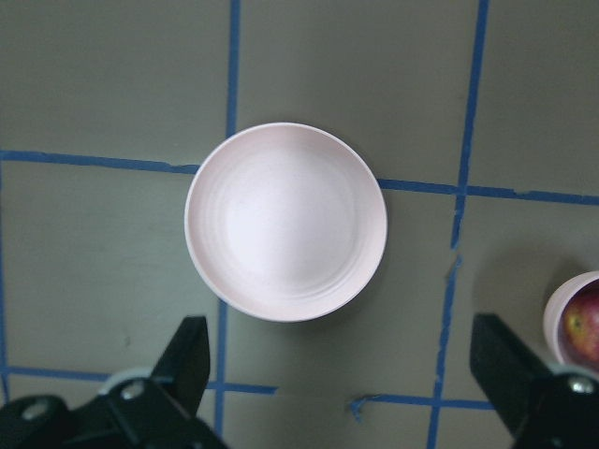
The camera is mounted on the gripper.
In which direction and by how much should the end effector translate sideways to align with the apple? right: 10 inches
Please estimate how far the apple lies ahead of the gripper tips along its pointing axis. 10 inches
